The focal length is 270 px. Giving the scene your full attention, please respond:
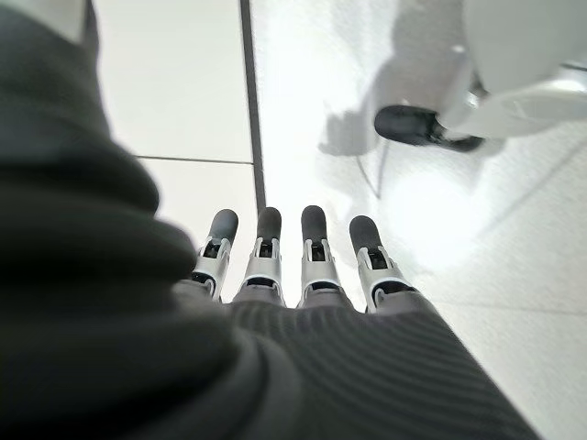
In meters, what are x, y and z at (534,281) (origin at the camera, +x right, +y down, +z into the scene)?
(0.433, 0.095, 0.436)

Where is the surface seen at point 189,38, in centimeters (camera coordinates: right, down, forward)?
(-11.2, -25.8, 37.6)

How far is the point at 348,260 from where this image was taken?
1.838ft

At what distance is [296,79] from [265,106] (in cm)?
8.2

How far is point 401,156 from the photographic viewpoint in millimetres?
491

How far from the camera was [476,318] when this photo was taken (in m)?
0.48

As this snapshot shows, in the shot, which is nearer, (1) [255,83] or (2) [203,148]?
(2) [203,148]

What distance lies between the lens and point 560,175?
403 mm

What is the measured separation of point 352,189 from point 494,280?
0.29 meters

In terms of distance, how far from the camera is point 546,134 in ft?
1.32

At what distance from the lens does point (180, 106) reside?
1.181ft

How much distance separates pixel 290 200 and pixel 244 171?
13.1 cm

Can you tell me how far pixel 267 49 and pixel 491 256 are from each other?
0.57 metres

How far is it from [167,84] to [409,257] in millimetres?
491

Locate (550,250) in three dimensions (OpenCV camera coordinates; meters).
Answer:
(0.445, 0.043, 0.420)

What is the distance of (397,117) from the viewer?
17.83 inches

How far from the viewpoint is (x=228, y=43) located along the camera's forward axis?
0.46m

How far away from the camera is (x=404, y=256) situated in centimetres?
51.6

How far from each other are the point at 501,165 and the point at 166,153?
1.678 ft
